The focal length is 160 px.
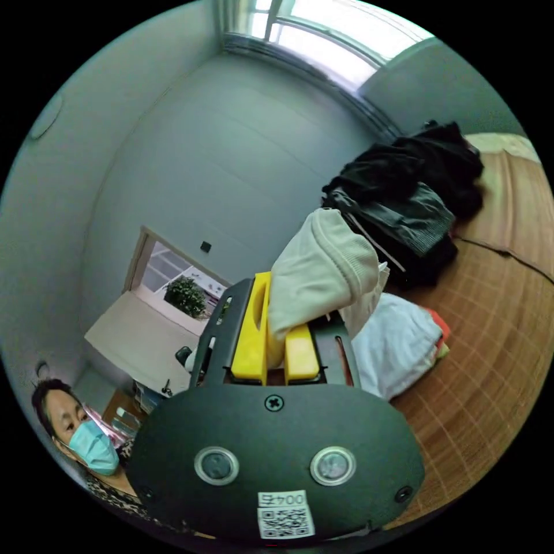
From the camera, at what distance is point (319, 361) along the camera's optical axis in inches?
2.52

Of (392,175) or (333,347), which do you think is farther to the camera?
(392,175)

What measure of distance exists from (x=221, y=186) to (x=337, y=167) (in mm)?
1336

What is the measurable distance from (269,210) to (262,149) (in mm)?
709

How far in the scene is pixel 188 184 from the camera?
4.639 feet

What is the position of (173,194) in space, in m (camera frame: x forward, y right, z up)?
(1.422, -1.180, 0.969)

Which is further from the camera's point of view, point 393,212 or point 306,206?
point 306,206

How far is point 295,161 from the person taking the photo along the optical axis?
1.490m

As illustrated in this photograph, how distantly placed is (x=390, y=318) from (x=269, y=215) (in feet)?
5.132

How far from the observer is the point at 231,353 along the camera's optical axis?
0.214ft

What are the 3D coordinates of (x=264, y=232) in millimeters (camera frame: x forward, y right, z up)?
(1725, -161, 536)

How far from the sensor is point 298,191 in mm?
1614

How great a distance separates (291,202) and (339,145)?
3.194ft

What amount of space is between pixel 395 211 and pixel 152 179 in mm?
2299

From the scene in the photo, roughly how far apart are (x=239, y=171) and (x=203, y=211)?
577mm

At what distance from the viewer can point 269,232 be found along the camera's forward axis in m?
1.737

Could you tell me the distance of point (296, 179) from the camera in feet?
5.137

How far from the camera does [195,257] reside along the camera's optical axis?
1.697 metres

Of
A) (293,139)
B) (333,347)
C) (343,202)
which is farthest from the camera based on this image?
(293,139)

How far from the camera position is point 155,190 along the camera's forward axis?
1.363 metres

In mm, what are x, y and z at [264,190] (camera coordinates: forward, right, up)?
(1564, -156, 978)

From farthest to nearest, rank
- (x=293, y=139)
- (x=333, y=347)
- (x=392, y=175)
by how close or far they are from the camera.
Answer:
(x=293, y=139) > (x=392, y=175) > (x=333, y=347)

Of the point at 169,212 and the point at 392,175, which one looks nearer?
the point at 392,175
